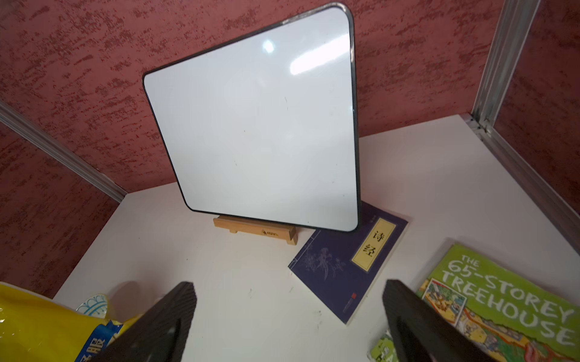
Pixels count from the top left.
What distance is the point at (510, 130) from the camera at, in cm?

about 42.3 centimetres

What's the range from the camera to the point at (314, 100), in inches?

about 10.9 inches

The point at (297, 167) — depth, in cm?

about 33.0 centimetres

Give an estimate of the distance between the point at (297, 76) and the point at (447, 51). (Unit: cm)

about 34.9 centimetres

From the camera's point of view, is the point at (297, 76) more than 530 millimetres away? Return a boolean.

false

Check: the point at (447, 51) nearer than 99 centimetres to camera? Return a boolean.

true

